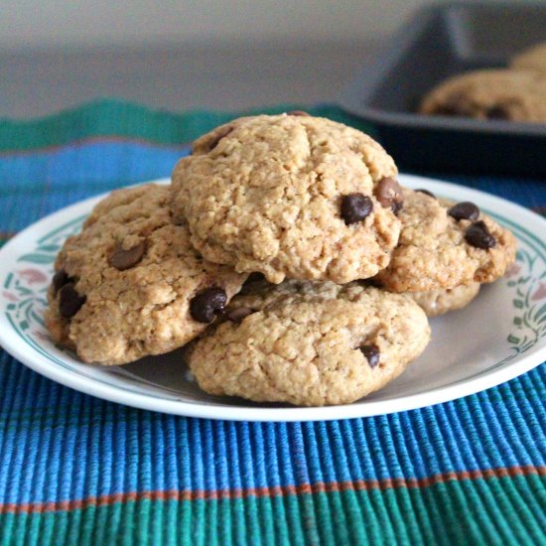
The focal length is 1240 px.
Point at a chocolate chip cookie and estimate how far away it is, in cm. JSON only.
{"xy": [309, 342], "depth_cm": 33.7}
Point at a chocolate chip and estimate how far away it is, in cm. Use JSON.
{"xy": [207, 304], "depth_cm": 34.3}
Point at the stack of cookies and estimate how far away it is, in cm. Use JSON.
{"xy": [272, 263], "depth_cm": 33.8}
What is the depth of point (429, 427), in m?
0.346
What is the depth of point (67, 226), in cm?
42.8
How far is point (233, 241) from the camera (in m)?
0.338
